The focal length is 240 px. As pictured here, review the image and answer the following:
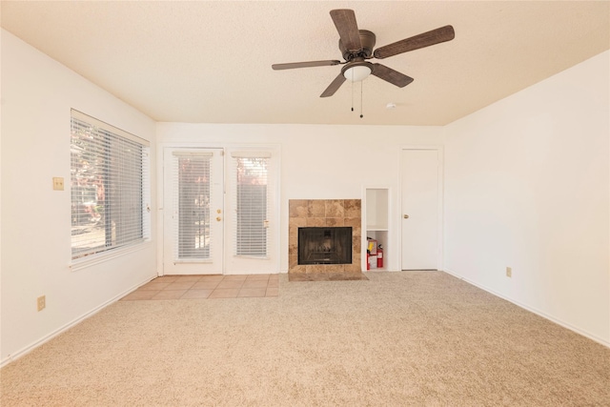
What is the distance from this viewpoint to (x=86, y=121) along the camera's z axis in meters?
2.58

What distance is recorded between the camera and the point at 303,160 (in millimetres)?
4137

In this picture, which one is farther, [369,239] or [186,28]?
[369,239]

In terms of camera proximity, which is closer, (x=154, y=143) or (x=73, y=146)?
(x=73, y=146)

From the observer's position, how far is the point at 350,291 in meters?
3.31

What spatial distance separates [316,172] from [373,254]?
5.71 feet

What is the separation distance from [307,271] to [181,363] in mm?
2459

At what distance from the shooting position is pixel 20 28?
5.95 ft

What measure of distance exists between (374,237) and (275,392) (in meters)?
3.44

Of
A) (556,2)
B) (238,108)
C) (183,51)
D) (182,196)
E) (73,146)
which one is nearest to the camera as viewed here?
(556,2)

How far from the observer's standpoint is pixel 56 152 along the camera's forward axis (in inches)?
88.5

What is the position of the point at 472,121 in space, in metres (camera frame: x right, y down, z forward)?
(2.46, -1.20, 3.59)

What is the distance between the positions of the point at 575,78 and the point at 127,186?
16.8ft

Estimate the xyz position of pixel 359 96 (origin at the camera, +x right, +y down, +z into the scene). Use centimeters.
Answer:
(67, -130, 297)

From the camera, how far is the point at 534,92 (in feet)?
8.80

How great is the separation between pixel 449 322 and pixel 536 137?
2.21m

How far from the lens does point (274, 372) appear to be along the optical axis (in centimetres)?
176

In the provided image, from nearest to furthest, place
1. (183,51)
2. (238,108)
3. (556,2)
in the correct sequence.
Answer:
(556,2)
(183,51)
(238,108)

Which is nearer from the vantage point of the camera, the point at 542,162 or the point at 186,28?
the point at 186,28

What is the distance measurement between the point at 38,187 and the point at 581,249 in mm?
4874

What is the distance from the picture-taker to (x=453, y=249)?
157 inches

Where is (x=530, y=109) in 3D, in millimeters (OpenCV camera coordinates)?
(2520, -1055, 2732)

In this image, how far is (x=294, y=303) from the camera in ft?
9.58
